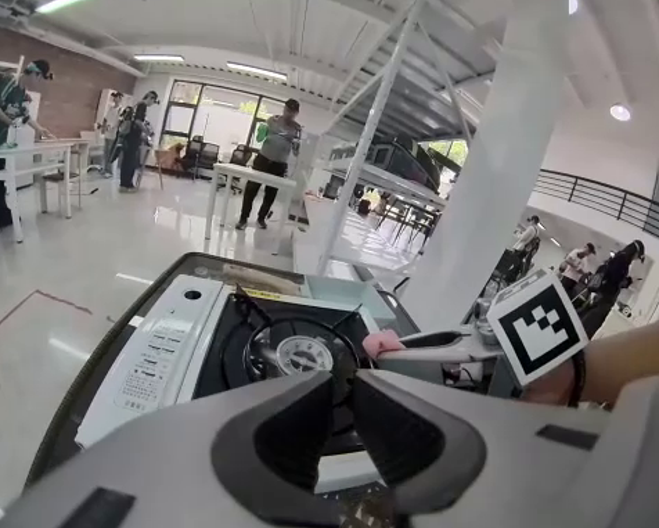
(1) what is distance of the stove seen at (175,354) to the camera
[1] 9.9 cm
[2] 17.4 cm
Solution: 2
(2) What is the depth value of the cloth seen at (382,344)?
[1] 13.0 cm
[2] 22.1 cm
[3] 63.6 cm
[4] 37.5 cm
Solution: 2
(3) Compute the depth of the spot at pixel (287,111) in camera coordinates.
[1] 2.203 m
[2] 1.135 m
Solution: 1
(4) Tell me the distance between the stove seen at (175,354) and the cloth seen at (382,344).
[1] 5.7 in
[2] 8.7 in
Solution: 2
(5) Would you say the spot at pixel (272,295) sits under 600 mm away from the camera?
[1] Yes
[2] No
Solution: 1
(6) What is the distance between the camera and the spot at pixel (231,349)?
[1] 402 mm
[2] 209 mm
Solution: 2
